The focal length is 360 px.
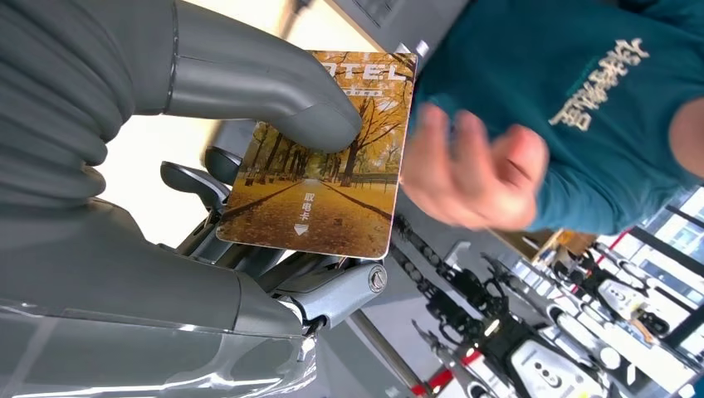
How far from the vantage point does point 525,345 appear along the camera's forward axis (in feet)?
5.848

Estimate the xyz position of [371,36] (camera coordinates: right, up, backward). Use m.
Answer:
(0.024, 0.195, -0.416)

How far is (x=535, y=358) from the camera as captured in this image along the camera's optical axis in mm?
1733

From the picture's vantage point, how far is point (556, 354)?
1717 millimetres

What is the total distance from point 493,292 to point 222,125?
6.741 feet

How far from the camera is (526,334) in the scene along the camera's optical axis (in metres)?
1.846

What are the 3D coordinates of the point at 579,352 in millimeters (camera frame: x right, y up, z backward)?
(1161, -761, -1803)

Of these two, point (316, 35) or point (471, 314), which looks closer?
point (316, 35)

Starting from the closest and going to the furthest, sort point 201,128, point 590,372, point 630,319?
point 201,128, point 590,372, point 630,319

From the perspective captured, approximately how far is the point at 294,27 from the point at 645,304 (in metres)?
4.193

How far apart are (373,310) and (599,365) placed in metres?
1.745

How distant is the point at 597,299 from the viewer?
3491 mm

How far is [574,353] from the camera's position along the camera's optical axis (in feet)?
5.886

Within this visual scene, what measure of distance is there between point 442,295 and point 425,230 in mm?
734

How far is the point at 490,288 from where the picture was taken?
2116 mm

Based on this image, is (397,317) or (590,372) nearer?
(590,372)

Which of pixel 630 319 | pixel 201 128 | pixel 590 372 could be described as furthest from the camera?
pixel 630 319

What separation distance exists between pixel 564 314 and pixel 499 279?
0.369 m

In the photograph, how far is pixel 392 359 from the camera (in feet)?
5.905

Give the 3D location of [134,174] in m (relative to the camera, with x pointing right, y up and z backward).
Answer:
(-0.215, 0.029, -0.352)

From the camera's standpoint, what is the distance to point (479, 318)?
6.463 ft

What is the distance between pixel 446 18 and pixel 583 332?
192.8 centimetres
